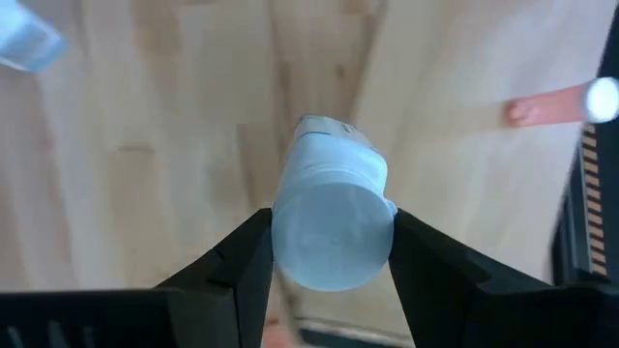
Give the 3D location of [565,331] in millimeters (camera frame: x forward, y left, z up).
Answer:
(42, -35, -22)

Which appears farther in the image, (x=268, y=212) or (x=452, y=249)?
(x=268, y=212)

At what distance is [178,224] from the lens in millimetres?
354

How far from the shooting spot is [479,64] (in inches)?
10.28

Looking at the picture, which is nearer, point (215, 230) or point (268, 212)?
point (268, 212)

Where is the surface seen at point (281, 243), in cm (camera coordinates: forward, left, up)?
(9.2, 0.7, -2.1)

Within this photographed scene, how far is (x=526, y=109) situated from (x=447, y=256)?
21.9cm

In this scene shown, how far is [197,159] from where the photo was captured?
353 mm

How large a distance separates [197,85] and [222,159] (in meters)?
0.087

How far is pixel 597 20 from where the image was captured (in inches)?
11.01

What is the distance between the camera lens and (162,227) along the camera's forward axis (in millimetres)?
351

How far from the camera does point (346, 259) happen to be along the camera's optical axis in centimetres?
9.5

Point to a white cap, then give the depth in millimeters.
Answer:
(331, 217), 91 millimeters

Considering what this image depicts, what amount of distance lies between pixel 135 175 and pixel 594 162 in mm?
620

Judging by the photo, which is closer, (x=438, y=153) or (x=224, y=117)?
(x=438, y=153)

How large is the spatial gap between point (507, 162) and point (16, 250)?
47.6cm

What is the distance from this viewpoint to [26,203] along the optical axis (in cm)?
31.4

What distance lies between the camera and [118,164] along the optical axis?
0.334m
